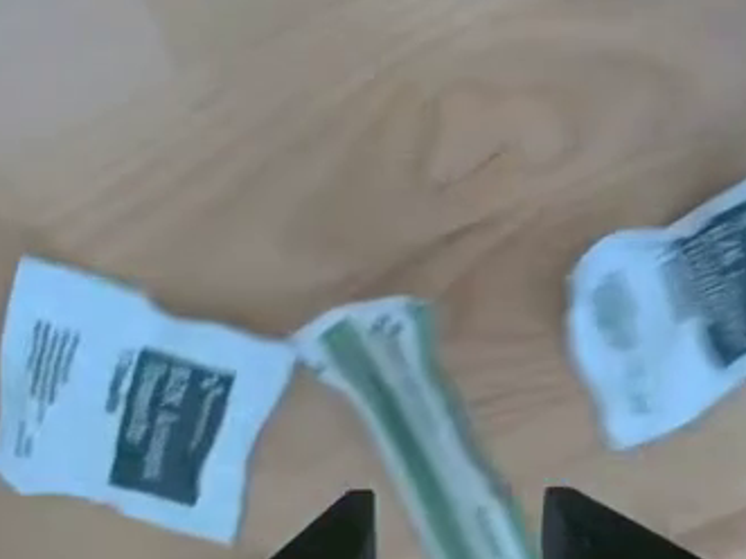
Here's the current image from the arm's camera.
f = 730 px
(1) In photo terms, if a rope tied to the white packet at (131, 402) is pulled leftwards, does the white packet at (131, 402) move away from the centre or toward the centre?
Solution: away from the centre
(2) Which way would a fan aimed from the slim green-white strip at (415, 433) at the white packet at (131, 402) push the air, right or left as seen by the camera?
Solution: left
